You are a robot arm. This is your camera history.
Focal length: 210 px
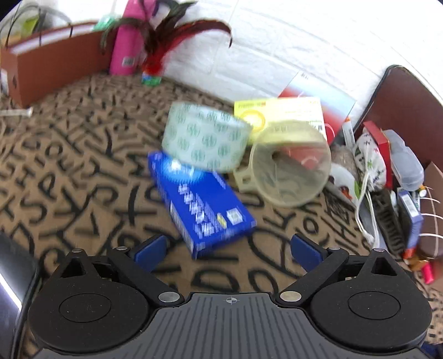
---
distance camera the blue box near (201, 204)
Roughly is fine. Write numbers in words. Sixteen centimetres
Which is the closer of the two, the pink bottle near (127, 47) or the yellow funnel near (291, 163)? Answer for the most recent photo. The yellow funnel
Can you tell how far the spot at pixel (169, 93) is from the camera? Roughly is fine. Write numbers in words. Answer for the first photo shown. Thirty-four centimetres
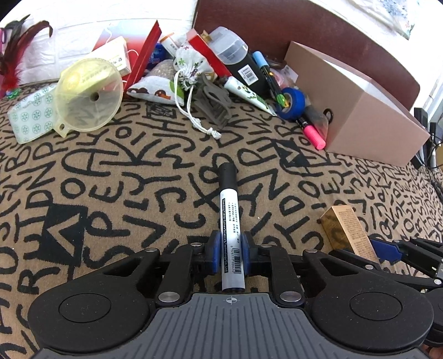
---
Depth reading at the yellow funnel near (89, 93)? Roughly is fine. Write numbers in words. Twenty-one centimetres
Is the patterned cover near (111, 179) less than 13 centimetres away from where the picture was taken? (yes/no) No
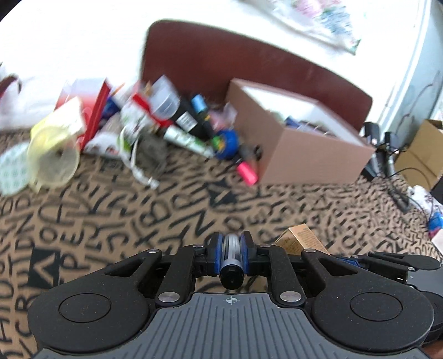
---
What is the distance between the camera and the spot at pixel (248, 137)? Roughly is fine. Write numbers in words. Forty centimetres
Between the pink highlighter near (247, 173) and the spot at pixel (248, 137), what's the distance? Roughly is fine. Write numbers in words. Eight centimetres
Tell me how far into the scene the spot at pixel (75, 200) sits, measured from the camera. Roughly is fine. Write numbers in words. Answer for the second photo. Fifteen centimetres
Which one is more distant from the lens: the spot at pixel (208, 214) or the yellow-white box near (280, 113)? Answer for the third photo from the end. The yellow-white box near (280, 113)
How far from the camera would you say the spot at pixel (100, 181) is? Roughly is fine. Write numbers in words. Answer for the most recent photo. Twenty-seven centimetres
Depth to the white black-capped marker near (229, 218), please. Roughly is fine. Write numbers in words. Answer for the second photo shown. Fifteen centimetres
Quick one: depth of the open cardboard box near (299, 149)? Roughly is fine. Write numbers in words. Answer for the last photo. Thirty-three centimetres
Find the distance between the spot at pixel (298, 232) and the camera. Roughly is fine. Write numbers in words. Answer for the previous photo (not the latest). Nineteen centimetres
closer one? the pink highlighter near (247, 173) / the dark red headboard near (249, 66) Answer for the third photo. The pink highlighter
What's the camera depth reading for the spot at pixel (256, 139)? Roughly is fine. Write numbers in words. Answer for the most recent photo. Thirty-seven centimetres
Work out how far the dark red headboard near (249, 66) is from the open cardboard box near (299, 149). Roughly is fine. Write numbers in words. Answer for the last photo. Twenty-eight centimetres
